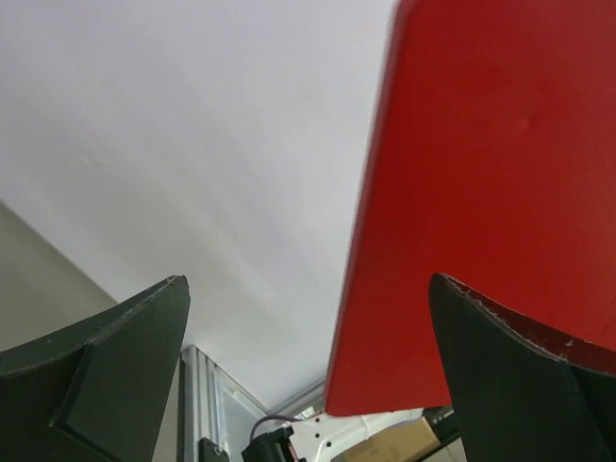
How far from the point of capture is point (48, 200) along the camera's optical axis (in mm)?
649

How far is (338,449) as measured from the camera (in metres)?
0.572

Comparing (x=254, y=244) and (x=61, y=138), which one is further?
(x=254, y=244)

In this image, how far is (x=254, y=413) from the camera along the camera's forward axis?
35.74 inches

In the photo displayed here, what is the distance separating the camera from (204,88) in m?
0.636

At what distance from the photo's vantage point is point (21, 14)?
0.538 metres

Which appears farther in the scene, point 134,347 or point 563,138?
point 563,138

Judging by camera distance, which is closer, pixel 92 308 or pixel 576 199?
pixel 576 199

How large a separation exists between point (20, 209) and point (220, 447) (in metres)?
0.493

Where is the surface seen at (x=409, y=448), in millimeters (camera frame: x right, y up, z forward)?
(831, -1790, 3412)

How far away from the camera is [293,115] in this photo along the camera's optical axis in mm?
687

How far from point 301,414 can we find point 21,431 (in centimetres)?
99.0

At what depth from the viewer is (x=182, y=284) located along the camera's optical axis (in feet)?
0.473

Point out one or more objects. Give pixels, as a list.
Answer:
- lid [512,185]

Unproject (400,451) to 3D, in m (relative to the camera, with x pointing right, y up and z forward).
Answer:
(0.761, -1.817, 3.413)

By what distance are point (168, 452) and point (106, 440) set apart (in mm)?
584

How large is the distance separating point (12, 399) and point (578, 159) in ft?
0.573

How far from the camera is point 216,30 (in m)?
0.604
